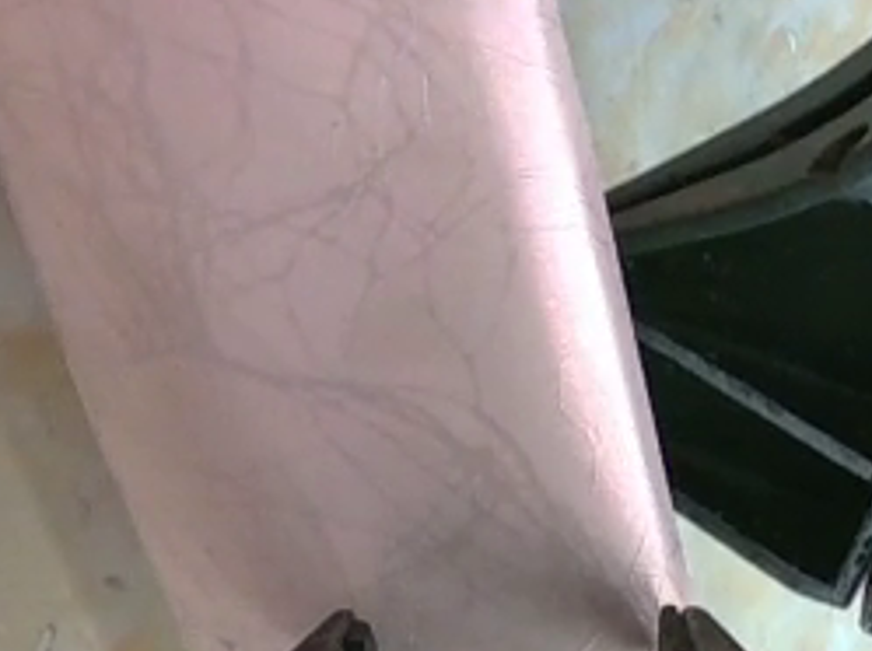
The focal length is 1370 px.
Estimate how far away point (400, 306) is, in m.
0.15
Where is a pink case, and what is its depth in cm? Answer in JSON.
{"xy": [267, 54], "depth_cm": 14.2}
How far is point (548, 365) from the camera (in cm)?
15.1
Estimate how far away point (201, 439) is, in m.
0.16
